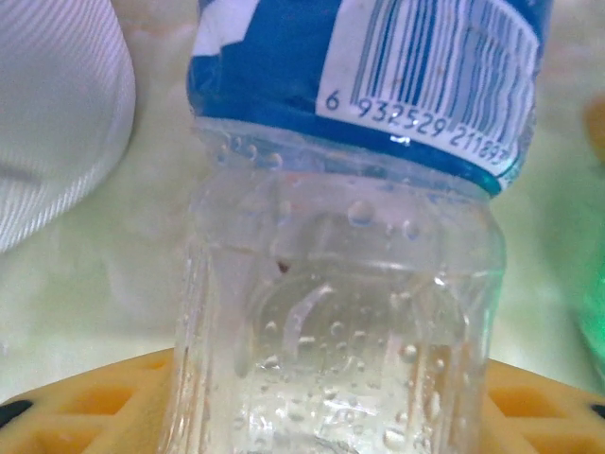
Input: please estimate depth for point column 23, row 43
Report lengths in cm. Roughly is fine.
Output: approx. 7 centimeters
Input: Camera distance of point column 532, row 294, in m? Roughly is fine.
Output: approx. 0.12 meters
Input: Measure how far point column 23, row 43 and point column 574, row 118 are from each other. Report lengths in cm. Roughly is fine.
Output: approx. 15 centimeters
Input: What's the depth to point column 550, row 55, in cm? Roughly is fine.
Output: approx. 12 centimeters
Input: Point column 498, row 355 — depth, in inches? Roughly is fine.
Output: approx. 5 inches
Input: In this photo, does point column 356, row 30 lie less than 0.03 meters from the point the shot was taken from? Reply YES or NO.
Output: NO
